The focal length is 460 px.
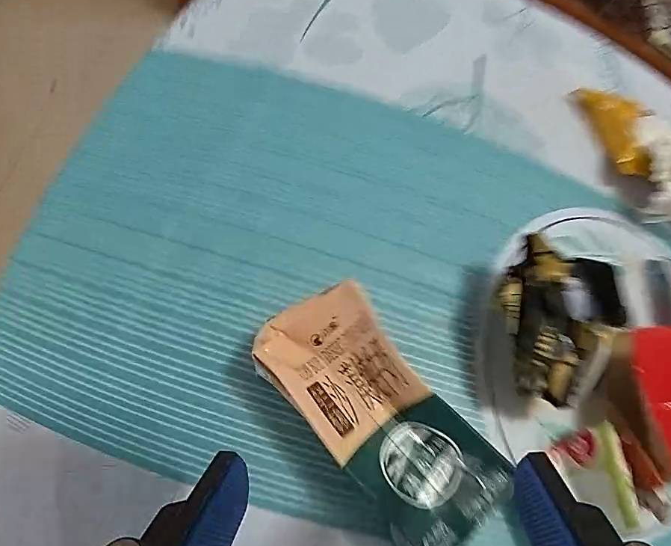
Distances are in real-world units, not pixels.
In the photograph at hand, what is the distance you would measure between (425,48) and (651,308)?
0.23 meters

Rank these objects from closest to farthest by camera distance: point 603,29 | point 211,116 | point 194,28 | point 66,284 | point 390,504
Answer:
point 390,504
point 66,284
point 211,116
point 194,28
point 603,29

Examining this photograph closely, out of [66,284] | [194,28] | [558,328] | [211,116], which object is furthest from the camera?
[194,28]

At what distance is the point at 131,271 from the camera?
8.03 inches

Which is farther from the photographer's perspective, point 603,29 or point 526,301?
point 603,29

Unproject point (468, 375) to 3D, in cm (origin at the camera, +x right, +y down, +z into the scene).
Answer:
(6.2, 4.7, 20.6)

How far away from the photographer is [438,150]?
25.5 centimetres

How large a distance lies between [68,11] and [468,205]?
165.8 cm

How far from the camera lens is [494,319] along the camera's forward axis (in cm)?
21.8

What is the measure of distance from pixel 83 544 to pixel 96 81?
4.166ft

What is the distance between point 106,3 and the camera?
1.23 metres

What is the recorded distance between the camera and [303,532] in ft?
0.56

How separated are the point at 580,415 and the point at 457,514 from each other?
0.10 m

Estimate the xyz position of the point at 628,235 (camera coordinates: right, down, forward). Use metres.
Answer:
(0.188, -0.031, 0.256)

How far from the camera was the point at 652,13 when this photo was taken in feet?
3.15

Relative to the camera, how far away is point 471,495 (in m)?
0.15

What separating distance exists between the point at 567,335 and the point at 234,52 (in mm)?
250

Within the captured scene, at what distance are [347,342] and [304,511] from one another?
76 mm

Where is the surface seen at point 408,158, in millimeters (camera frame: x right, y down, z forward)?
(39, -65, 249)

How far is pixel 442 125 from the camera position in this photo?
26.4cm

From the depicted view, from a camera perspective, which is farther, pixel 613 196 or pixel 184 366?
pixel 613 196

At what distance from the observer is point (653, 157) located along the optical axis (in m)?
0.25
